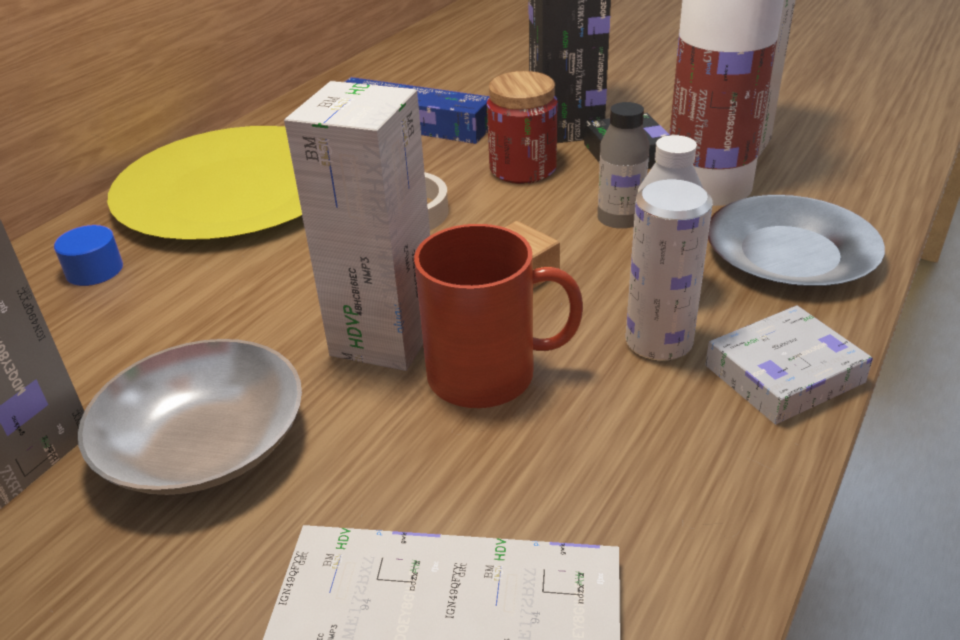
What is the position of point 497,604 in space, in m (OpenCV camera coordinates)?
(0.010, 0.161, 0.487)

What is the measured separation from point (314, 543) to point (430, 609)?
8.8cm

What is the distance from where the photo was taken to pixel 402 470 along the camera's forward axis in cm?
58.9

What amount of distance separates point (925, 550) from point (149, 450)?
117.2cm

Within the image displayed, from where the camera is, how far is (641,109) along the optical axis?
2.539 feet

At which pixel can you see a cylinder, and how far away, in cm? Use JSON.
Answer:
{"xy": [88, 255], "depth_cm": 77.0}

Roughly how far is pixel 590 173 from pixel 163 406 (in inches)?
19.72

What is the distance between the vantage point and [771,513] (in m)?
0.55

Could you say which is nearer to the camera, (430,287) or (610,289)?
(430,287)

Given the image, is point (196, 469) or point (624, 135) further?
point (624, 135)

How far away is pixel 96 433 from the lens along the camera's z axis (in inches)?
23.48

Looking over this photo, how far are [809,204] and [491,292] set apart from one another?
400 mm

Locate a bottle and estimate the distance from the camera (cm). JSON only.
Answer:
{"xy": [622, 165], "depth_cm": 78.7}

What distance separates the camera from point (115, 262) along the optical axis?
794 millimetres

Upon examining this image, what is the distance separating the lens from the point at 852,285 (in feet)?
2.42

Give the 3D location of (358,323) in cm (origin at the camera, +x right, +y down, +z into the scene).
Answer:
(-9.3, 0.3, 65.8)

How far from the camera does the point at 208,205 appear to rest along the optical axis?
2.920 ft

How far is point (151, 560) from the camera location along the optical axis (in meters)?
0.54
